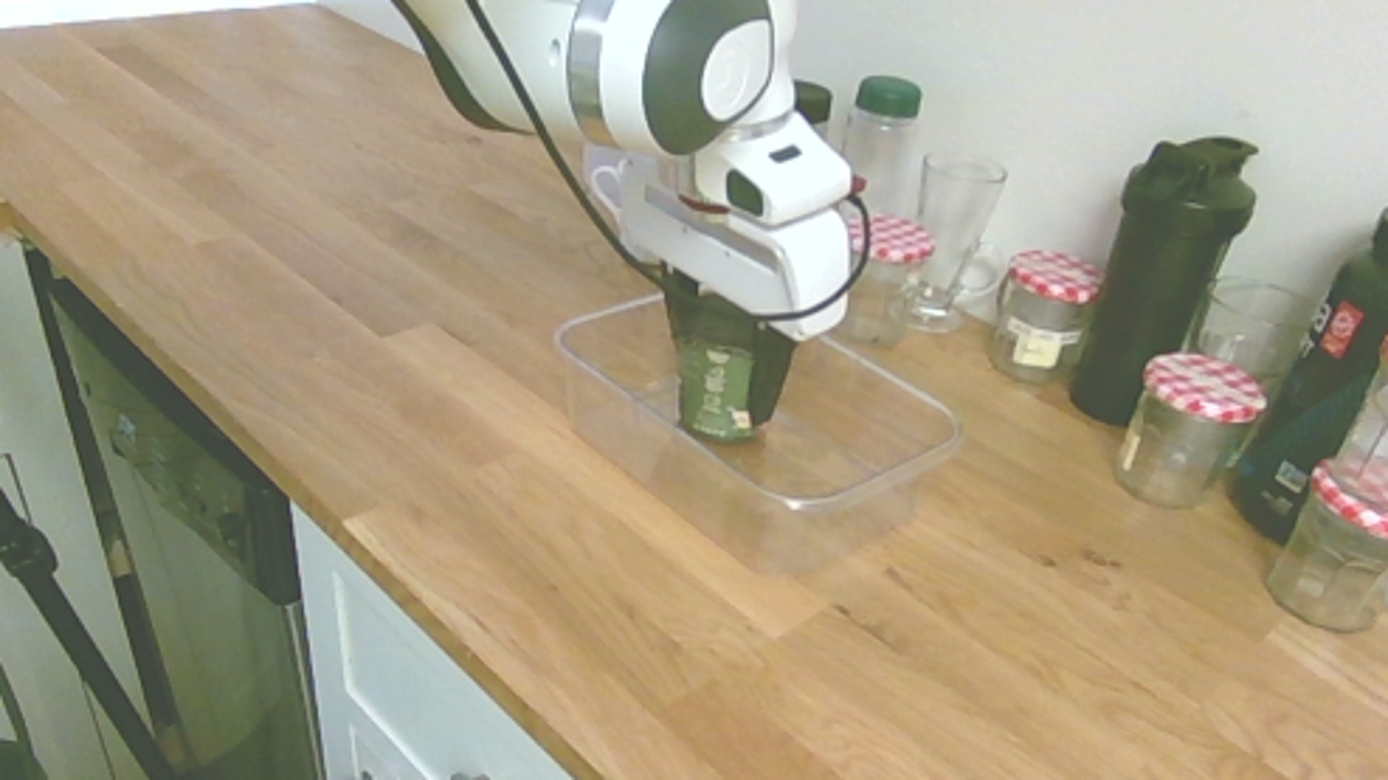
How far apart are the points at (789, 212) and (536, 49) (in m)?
0.169
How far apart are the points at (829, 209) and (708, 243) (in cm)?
9.5
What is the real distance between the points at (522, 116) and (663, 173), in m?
0.120
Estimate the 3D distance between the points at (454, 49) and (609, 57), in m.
0.093
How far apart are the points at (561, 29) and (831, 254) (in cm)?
20.7
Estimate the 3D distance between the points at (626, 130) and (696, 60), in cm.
5.1
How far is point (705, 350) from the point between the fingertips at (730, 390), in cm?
4.0
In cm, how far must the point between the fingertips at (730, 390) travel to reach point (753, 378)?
5.5
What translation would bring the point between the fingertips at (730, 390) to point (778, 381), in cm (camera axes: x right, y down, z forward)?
3.0, 0.0, -5.1
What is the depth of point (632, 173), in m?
0.768
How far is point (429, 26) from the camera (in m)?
0.571
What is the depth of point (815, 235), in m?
0.656
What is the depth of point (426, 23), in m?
0.569
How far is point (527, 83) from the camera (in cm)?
57.9
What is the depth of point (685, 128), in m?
0.563
